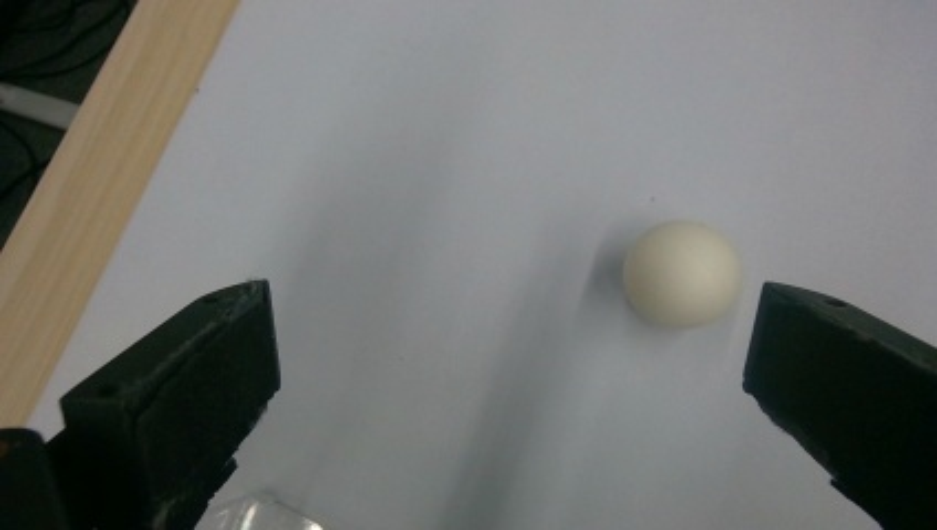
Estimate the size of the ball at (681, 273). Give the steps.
Actual size ~ 3.8 cm
Endpoints: (681, 221), (681, 327)
Apparent size = 327 - 221 = 106 px
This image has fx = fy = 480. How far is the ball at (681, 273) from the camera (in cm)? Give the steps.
Depth = focal length * actual size / apparent size = 480 * 3.8 / 106 = 17.2 cm
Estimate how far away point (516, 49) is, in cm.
23.7
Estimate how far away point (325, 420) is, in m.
0.21
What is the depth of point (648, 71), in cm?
22.2
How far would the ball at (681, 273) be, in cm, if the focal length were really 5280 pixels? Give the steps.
Depth = focal length * actual size / apparent size = 5280 * 3.8 / 106 = 189.3 cm
